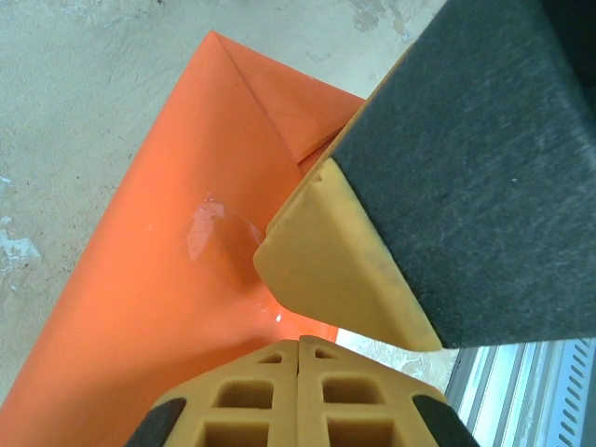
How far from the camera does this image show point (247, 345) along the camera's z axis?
0.300 ft

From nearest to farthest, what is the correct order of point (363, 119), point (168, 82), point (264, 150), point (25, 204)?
point (363, 119) → point (264, 150) → point (25, 204) → point (168, 82)

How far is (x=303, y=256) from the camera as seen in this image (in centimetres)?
6.6

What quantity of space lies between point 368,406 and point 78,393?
5.9 centimetres

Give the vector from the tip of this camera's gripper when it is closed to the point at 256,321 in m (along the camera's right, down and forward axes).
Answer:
(-0.011, -0.008, 0.000)

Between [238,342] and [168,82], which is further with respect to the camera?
[168,82]

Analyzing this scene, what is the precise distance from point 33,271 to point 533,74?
0.812ft

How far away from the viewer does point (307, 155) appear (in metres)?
0.113

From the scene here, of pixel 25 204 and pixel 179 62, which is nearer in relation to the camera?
pixel 25 204

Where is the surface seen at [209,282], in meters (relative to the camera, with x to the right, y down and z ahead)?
(-0.022, 0.016, 0.092)

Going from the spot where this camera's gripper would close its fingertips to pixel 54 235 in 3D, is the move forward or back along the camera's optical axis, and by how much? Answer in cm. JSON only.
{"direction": "forward", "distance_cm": 12.3}

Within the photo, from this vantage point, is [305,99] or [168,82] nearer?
[305,99]

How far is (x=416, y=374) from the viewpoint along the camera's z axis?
0.923ft

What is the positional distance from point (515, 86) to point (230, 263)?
7.3 centimetres

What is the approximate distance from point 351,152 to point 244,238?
0.053 meters

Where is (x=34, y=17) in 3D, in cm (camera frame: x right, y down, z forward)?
(-18.0, -14.2, 25.0)

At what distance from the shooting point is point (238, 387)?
2.83 inches

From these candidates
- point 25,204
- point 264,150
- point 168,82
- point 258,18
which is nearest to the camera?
point 264,150

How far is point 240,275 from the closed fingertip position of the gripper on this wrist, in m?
0.025

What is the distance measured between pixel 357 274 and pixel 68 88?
0.267 metres

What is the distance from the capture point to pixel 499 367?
12.36 inches

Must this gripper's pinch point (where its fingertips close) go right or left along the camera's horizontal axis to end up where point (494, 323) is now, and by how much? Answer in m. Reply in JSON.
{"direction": "right", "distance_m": 0.029}

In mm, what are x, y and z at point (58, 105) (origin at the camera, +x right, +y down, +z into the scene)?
(-157, -77, 239)

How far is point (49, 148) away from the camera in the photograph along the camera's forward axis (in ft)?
0.753

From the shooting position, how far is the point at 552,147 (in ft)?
0.144

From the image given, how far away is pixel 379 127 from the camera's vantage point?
0.163 feet

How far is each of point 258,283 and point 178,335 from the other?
0.077ft
